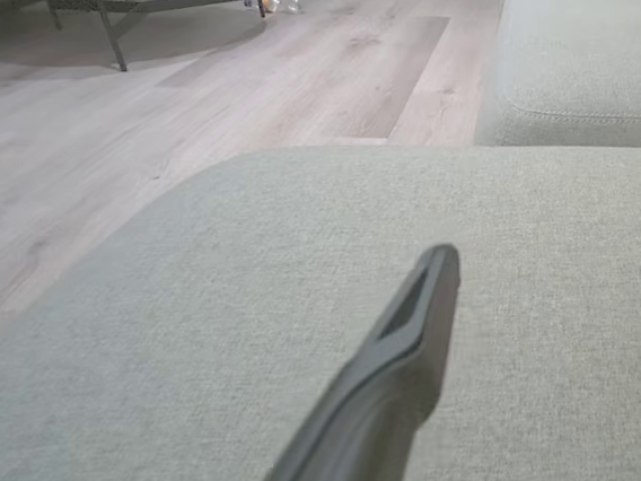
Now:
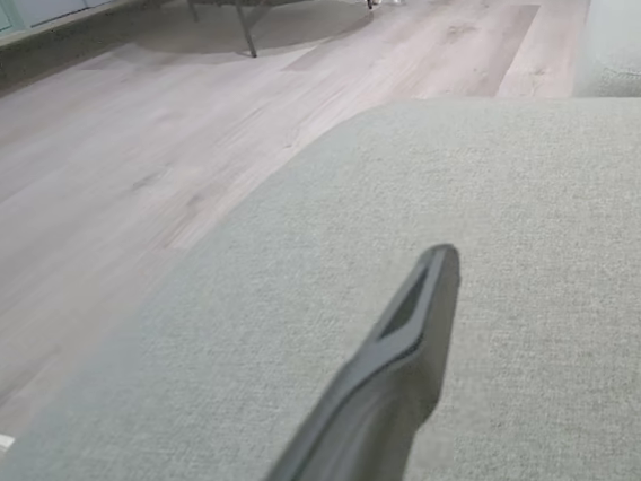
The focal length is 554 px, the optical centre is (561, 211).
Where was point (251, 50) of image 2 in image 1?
[120, 63]
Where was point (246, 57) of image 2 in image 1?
[115, 70]
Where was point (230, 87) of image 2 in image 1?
[92, 107]
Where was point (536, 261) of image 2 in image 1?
hidden
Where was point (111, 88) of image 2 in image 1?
out of view
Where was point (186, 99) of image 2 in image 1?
[37, 122]
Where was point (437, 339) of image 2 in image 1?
on the gripper
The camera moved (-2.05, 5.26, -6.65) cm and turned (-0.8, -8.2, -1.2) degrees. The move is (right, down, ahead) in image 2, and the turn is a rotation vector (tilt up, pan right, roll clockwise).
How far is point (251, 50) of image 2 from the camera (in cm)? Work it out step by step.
In image 1: (120, 63)
Lens distortion: too large to triangulate
Estimated depth ≈ 184.7 cm
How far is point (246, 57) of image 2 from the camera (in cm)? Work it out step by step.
In image 1: (115, 70)
Lens distortion: too large to triangulate
Estimated depth ≈ 185.1 cm
